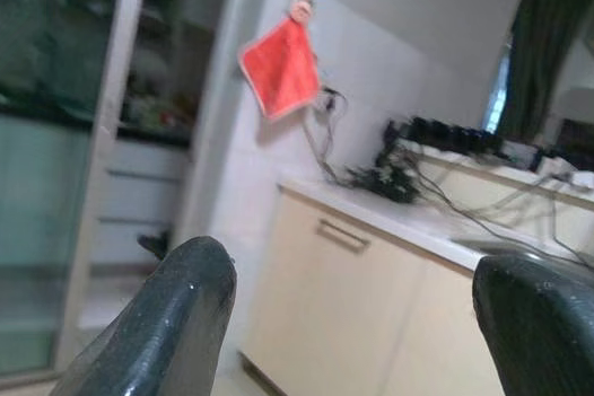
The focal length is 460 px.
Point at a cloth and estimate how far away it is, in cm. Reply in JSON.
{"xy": [296, 75], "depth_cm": 124.5}
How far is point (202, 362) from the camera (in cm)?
7.9
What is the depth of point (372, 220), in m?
1.222
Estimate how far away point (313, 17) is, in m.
1.252
